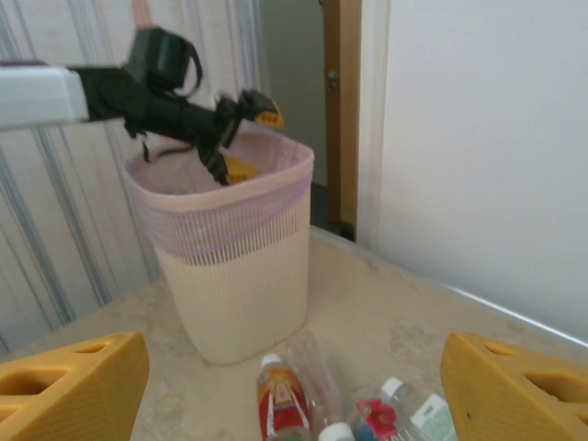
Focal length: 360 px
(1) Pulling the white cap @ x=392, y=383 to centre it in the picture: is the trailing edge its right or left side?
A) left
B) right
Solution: B)
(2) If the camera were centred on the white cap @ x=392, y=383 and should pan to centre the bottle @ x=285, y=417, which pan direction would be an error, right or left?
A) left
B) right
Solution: B)
